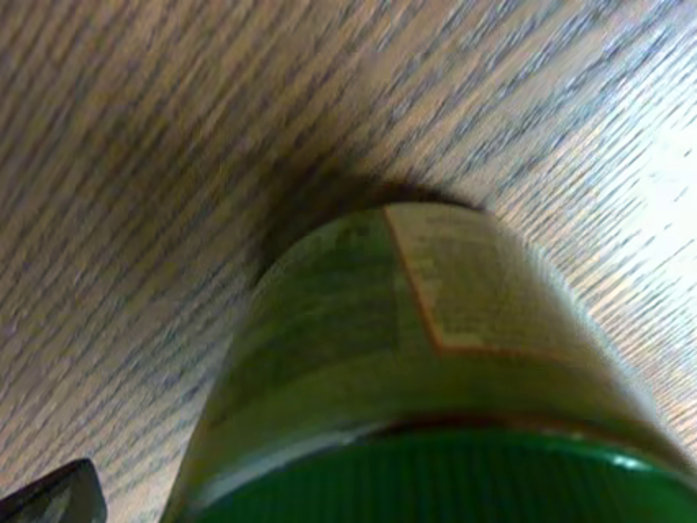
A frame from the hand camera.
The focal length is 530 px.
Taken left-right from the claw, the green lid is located 0.006 m to the right.
